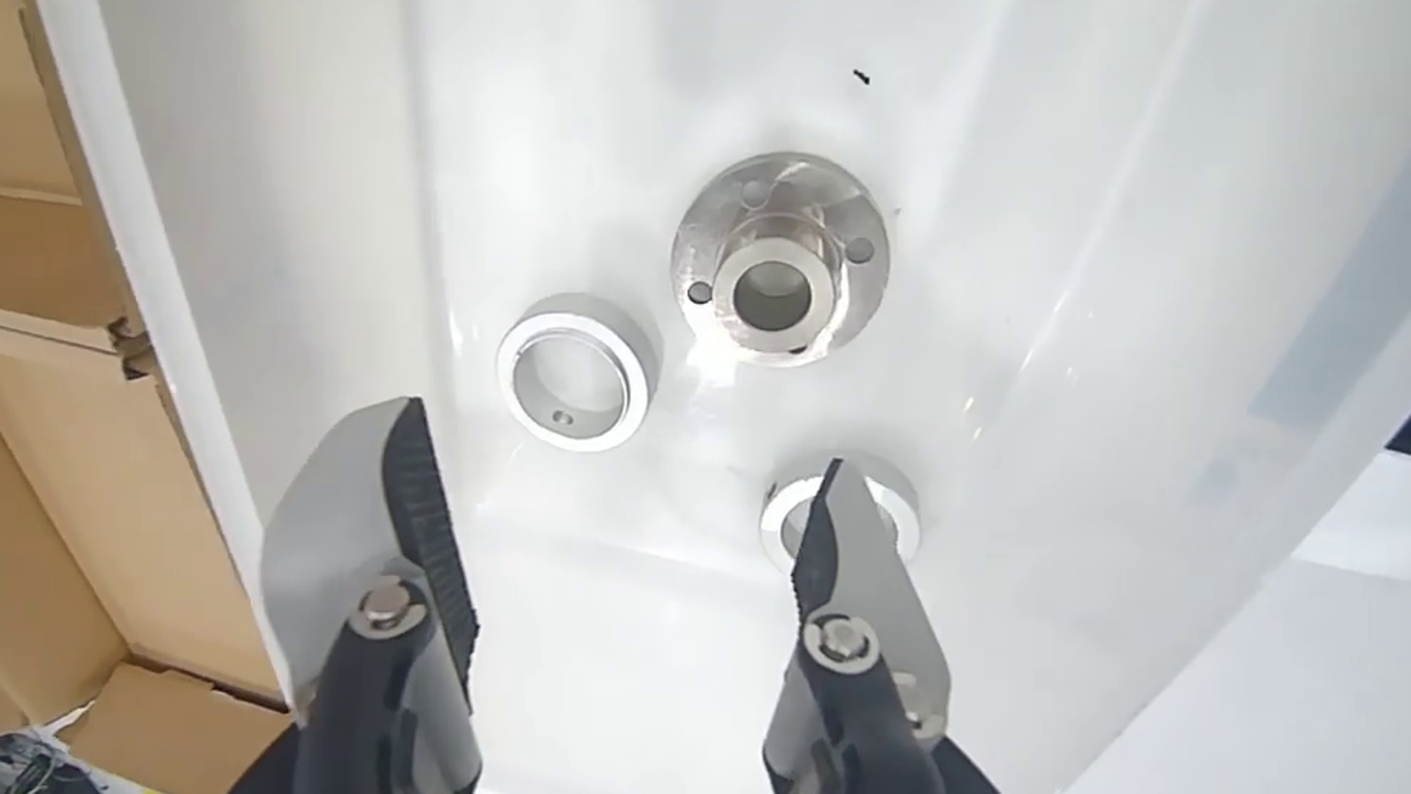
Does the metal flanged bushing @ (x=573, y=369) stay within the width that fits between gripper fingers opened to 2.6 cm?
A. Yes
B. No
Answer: B. No
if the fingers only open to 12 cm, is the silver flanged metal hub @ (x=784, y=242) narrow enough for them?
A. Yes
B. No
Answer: A. Yes
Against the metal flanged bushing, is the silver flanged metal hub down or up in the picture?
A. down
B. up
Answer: B. up
